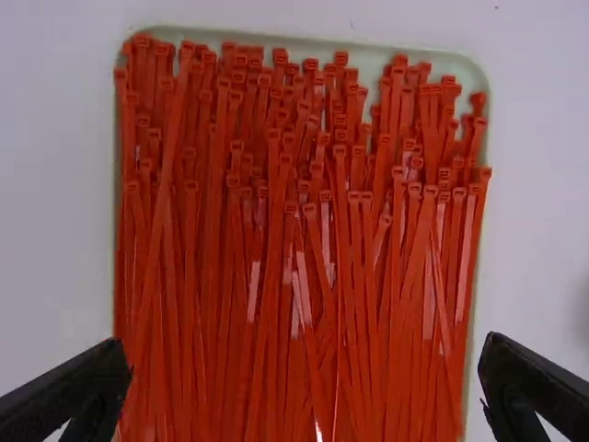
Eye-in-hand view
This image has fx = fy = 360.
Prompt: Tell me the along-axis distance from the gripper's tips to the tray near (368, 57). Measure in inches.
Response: 8.3

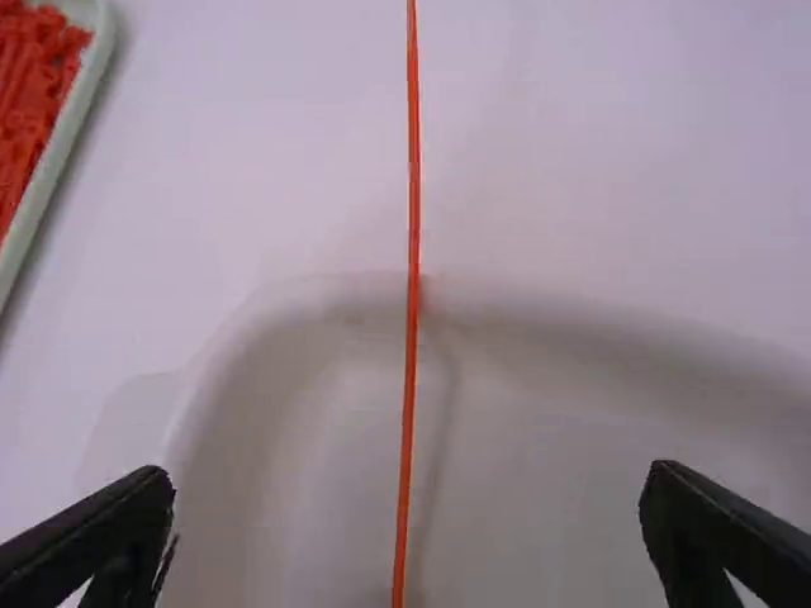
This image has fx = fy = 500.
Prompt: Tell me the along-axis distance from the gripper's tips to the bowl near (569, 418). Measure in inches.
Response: 2.1

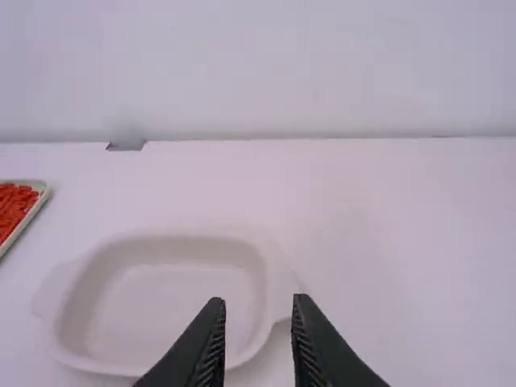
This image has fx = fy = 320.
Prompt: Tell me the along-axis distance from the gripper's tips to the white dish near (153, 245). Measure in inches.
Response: 8.4

